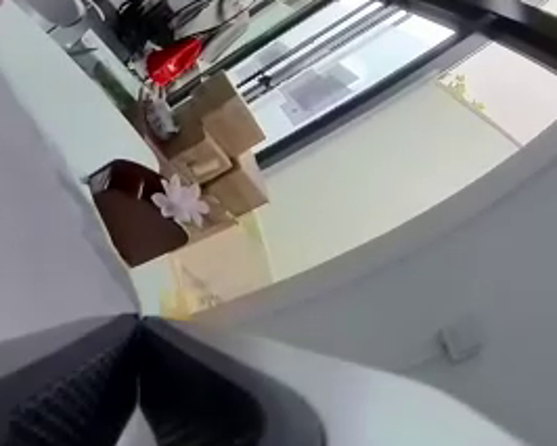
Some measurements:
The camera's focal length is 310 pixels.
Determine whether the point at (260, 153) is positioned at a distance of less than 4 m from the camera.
Yes

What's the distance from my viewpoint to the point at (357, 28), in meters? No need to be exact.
About 2.27 m.

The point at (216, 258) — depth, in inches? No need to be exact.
It's 64 in away.

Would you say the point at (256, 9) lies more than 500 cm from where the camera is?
No

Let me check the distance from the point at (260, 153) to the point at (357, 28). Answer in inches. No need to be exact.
Around 52 in.

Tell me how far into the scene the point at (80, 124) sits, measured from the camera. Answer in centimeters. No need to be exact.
About 50 cm from the camera.

